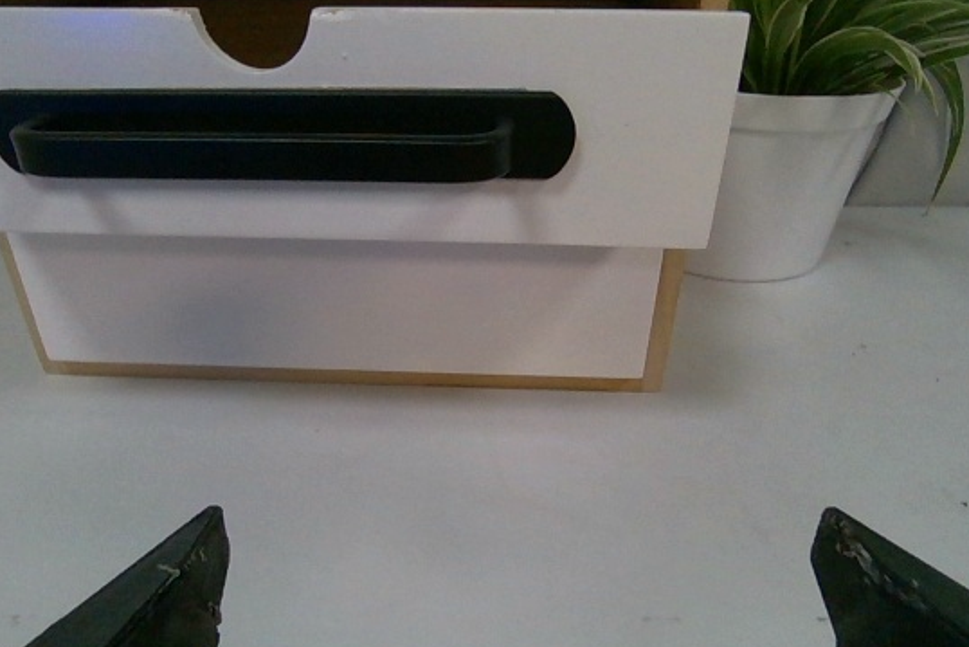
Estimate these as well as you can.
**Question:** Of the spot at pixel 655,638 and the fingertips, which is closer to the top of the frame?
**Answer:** the fingertips

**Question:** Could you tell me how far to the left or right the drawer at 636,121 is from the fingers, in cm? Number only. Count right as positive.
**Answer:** +5.6

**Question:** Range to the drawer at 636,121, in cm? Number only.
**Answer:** 24.3

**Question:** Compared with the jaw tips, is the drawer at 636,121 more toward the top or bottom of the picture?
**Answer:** top

